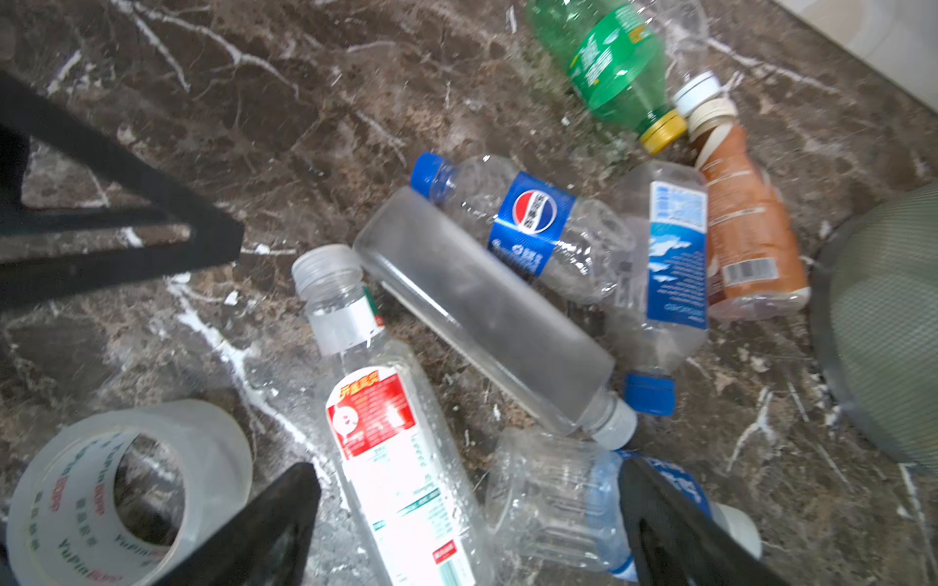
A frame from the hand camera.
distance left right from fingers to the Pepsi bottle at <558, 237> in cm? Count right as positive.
5.9
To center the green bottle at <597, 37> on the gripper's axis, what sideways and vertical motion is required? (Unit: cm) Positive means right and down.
9.7, -13.4
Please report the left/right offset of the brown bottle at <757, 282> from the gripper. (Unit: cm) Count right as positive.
18.7
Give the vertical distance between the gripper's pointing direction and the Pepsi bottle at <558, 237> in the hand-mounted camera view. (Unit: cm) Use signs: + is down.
-2.3
